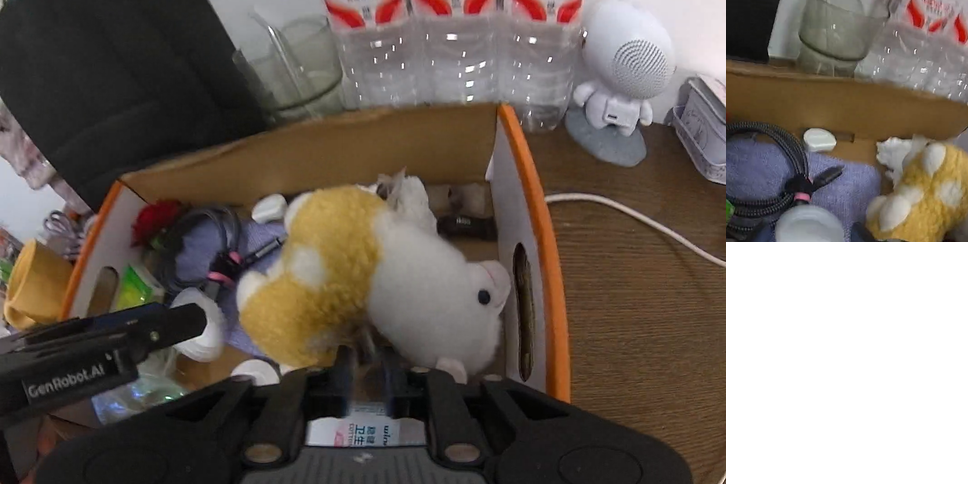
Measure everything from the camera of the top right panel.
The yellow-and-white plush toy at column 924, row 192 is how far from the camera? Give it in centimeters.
19.2 cm.
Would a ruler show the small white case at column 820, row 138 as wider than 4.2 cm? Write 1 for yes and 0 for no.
0
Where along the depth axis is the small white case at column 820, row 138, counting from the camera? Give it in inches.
10.2 in.
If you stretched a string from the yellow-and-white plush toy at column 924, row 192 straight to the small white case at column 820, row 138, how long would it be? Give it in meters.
0.106 m.
